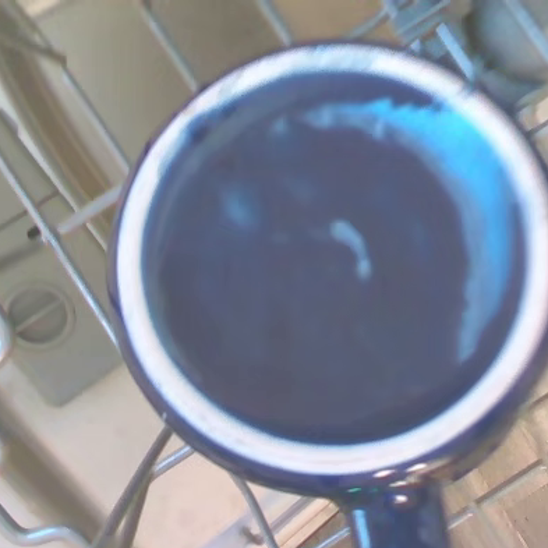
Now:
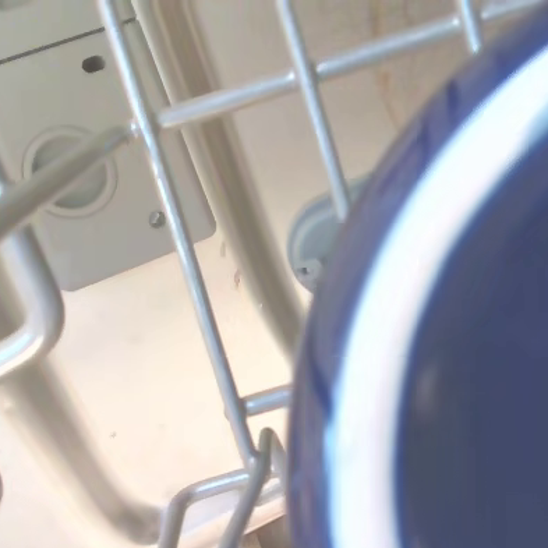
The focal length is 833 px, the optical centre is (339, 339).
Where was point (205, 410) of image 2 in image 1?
[195, 476]
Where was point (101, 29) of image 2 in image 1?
[35, 206]
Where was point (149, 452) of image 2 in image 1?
[159, 522]
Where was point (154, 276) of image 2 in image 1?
[124, 378]
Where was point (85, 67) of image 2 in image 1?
[29, 235]
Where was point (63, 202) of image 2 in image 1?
[39, 340]
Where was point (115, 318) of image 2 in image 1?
[102, 420]
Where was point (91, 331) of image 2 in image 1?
[86, 435]
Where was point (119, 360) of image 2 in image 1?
[114, 453]
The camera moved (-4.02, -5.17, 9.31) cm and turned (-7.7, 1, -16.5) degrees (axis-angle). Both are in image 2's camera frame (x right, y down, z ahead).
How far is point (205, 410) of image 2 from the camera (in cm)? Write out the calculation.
Match in image 1: (195, 476)
Lens distortion: small
Without the rotation = (195, 476) rotated by (7.7, -1, 16.5) degrees = (165, 317)
Shift in y = 317 - 410 = -93 px
Pixels from centre = 317 - 339 = -22 px
Depth = (focal length · move down - pixels from centre · move ahead) / shift = (833 · (-5.17) - (-22) · 9.31) / (-93) = (-4306.61 - (-204.82)) / (-93) = -4101.79 / (-93) = 44.1 cm
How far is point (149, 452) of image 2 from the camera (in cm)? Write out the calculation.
Match in image 1: (159, 522)
Lens distortion: small
Without the rotation = (159, 522) rotated by (7.7, -1, 16.5) degrees = (119, 350)
Shift in y = 350 - 452 = -102 px
Pixels from centre = 350 - 339 = 11 px
Depth = (focal length · move down - pixels from centre · move ahead) / shift = (833 · (-5.17) - 11 · 9.31) / (-102) = (-4306.61 - 102.41) / (-102) = -4409.02 / (-102) = 43.2 cm
